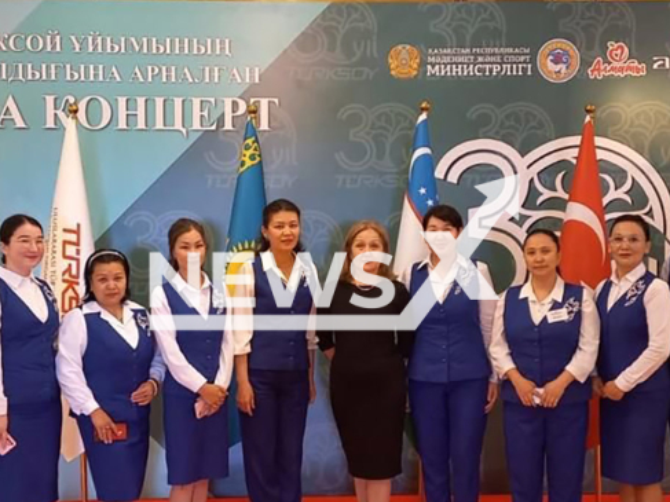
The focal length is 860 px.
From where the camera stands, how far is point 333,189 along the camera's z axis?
4.64 meters

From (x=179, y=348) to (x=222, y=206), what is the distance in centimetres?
139

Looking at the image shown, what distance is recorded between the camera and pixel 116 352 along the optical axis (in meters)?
3.21

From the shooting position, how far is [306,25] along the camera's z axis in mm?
4591

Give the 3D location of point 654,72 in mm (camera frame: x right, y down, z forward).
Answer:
(1714, -960, 4654)

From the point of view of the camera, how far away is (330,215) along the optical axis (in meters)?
4.65

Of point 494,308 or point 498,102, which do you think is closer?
point 494,308

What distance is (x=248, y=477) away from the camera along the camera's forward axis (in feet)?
11.5

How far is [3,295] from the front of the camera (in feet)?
10.2

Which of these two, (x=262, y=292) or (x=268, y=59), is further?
(x=268, y=59)

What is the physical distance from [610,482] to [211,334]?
258cm

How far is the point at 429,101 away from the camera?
4.63 meters

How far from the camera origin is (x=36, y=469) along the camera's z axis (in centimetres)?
313

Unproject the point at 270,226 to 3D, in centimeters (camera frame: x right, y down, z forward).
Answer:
(-26, -10, 353)

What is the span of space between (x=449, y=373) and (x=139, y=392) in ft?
4.03

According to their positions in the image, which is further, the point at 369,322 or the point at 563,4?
the point at 563,4

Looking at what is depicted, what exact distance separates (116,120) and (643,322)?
9.18 feet

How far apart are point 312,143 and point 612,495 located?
2521mm

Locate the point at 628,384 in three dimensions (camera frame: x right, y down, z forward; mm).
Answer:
(1129, 514, 3312)

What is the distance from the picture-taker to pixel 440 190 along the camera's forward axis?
4.63 meters

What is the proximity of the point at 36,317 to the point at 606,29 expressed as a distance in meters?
3.27
